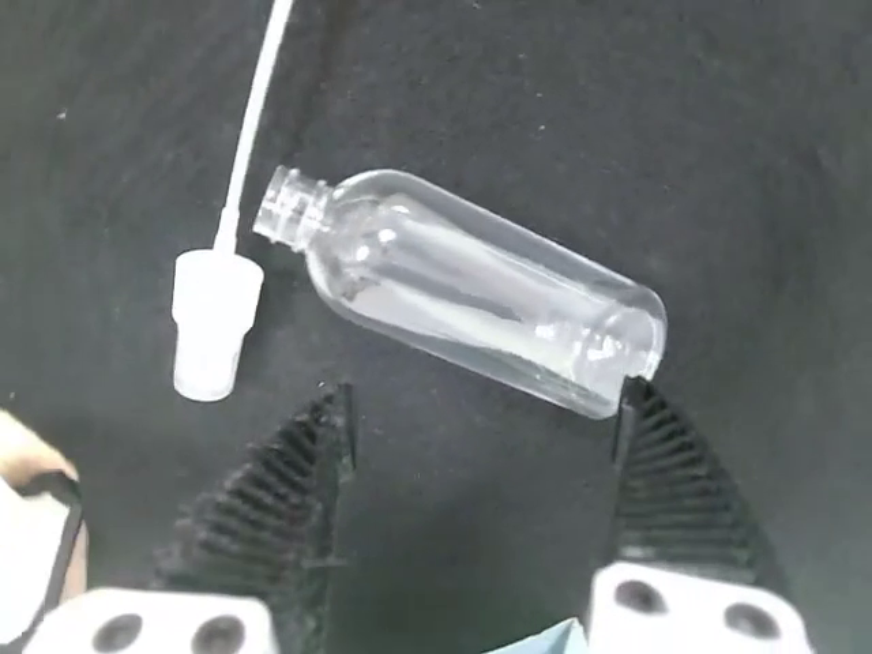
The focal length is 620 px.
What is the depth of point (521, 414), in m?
0.218
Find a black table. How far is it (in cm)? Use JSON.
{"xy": [736, 136], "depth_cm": 18.7}
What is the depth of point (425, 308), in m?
0.194
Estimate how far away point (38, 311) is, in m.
0.182
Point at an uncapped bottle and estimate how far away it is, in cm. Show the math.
Position in the image: (470, 289)
Endpoints: (263, 197), (657, 366)
Span in the image = sqrt((657 - 263)^2 + (366 - 197)^2) = 429 px
Real span: about 14.0 cm
Distance = focal length * real span / span in the image = 620 * 14.0 / 429 = 20.2 cm
